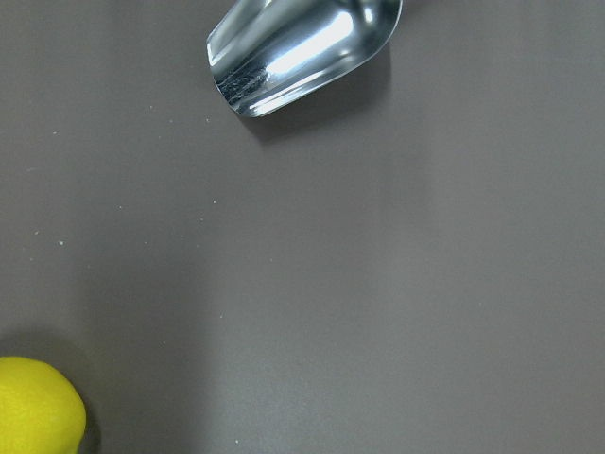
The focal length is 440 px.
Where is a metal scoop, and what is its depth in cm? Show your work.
Pixel: (302, 53)
Edge pixels: (208, 58), (369, 58)
Size in the image = 369 - 208 = 161 px
Physical size ≈ 11.7 cm
Depth = focal length * physical size / size in the image = 440 * 11.7 / 161 = 32.0 cm
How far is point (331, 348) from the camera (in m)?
0.334
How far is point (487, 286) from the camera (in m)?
0.339
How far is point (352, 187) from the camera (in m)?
0.338
